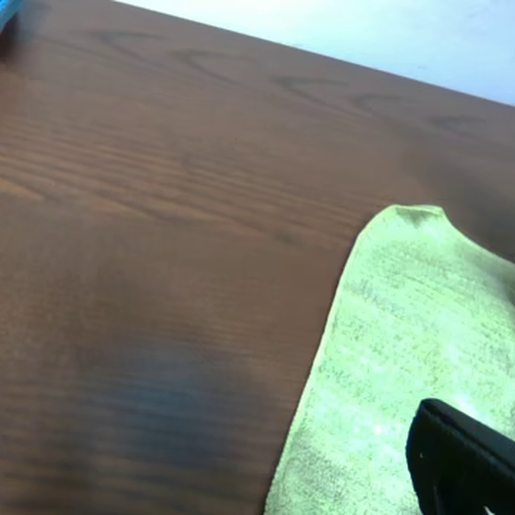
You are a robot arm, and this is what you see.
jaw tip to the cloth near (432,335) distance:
26.9 centimetres
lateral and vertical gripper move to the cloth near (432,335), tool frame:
right: 16.1 centimetres and down: 11.1 centimetres
